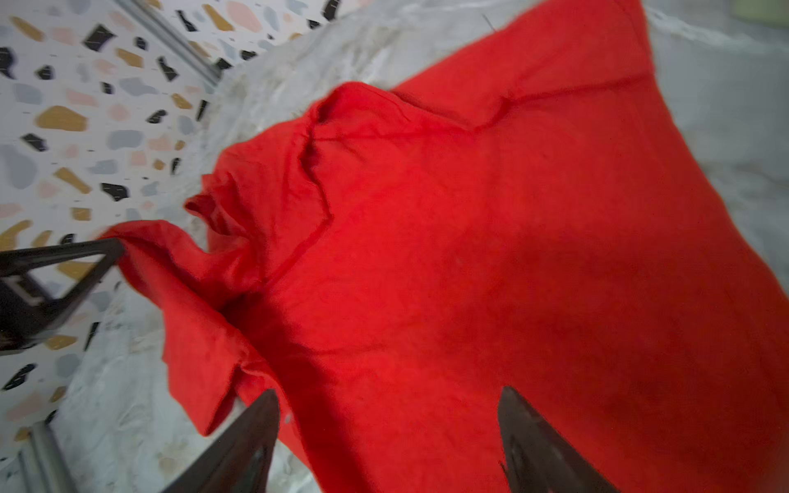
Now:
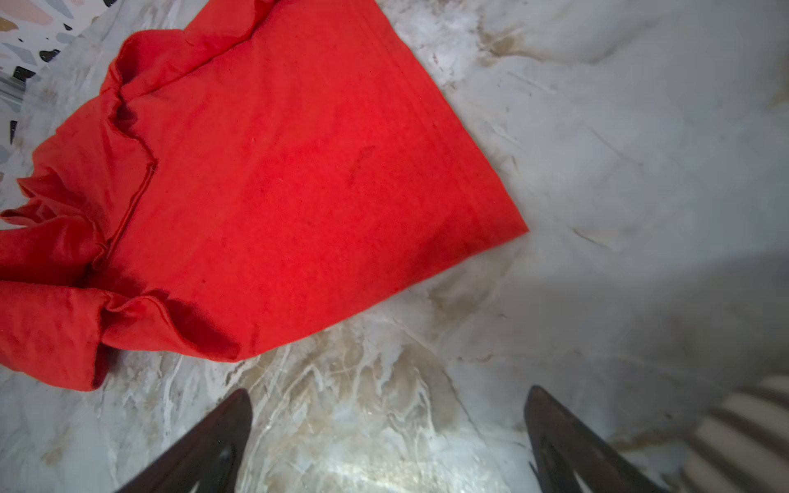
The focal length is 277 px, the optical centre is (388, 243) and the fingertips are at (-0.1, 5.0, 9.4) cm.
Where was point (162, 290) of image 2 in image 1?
[303, 374]
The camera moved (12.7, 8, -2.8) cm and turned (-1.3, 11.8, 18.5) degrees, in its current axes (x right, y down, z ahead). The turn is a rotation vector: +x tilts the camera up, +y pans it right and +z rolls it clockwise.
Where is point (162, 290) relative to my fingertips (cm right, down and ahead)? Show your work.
Same point in image 1: (303, 374)
Lens distortion: small
Without the rotation = (303, 374) rotated by (1.3, -11.8, -18.5) degrees = (288, 406)
Parallax in x = 288 − 162 = 126 px
Pixels from centre = 288 − 388 = -100 px
Depth = (focal length × move right − pixels from centre × move ahead) / parallax = (277 × 12.7 − (-100) × (-2.8)) / 126 = (3517.9 − 280) / 126 = 3237.9 / 126 = 25.7 cm
Right of the camera ≈ -21.0 cm
Down from the camera ≈ 4.1 cm
Offset = (right, down, depth) − fingertips = (-21.0, 4.1, 25.7) − (-0.1, 5.0, 9.4) = (-20.9, -0.9, 16.3) cm
Between the fingers? no
